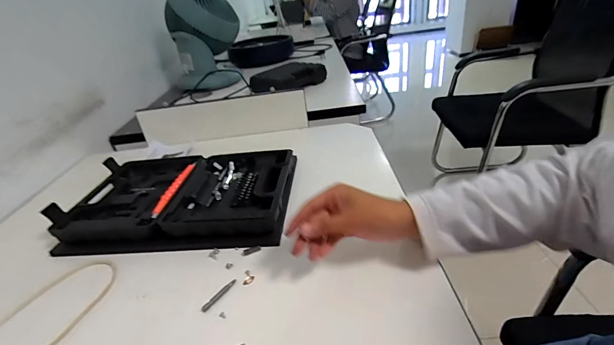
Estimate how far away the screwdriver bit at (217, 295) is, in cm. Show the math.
Endpoints: (201, 311), (235, 279)
Real size: about 5.4 cm
Size in pixels = sqrt((235 - 201)^2 + (311 - 279)^2) = 47 px
Focal length: about 330 px
Distance from the camera = focal length * real size / size in pixels = 330 * 5.4 / 47 = 37.9 cm
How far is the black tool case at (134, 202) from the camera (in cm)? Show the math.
Endpoints: (43, 209), (289, 197)
Real size: about 40.3 cm
Size in pixels = sqrt((289 - 43)^2 + (209 - 197)^2) = 246 px
Distance from the camera = focal length * real size / size in pixels = 330 * 40.3 / 246 = 54.1 cm
